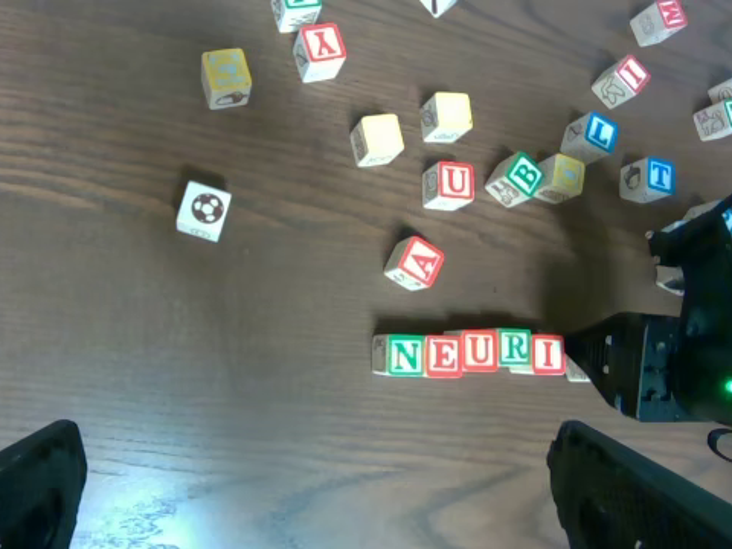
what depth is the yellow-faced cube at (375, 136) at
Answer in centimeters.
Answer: 37.5cm
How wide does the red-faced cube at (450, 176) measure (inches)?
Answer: 1.5in
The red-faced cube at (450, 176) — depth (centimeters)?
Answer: 38.8cm
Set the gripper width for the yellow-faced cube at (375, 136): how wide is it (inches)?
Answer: 1.5in
